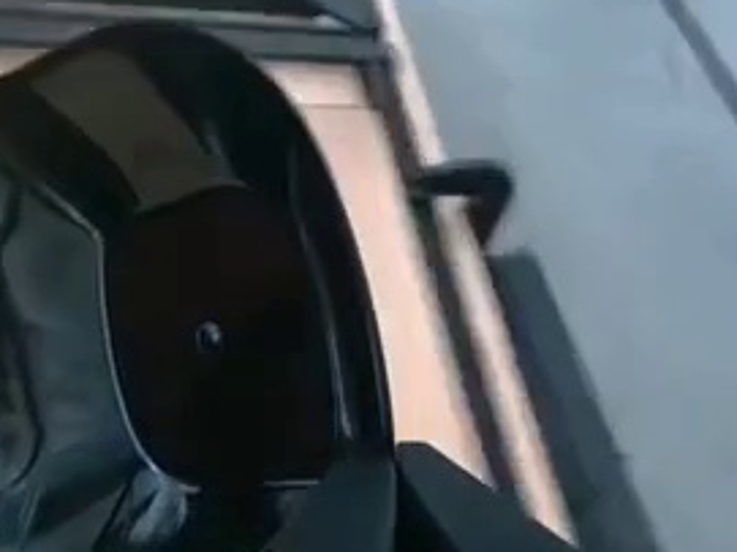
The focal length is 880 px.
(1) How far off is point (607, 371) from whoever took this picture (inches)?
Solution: 64.0in
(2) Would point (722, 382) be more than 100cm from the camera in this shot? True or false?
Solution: True
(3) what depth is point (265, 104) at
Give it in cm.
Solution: 12.0cm
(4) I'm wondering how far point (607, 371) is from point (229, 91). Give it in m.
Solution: 1.581m
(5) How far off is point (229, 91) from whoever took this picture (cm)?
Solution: 12.3cm
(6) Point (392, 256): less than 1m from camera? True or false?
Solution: True
